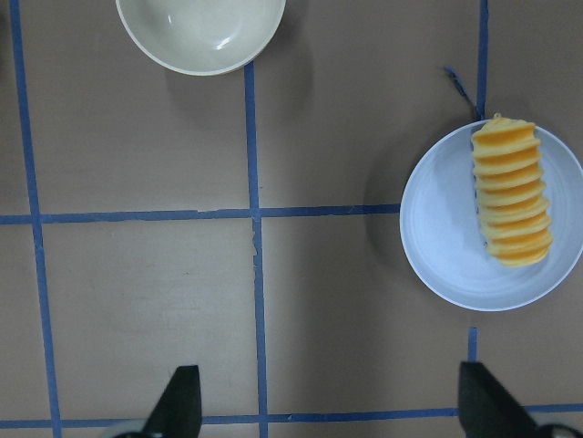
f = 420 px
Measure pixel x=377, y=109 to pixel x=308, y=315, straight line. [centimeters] 23.7
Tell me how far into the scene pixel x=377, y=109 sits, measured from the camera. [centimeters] 44.7
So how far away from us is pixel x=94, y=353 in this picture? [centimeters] 47.8
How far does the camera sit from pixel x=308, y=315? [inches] 18.7
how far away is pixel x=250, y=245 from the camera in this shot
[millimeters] 464
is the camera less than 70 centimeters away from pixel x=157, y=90 Yes
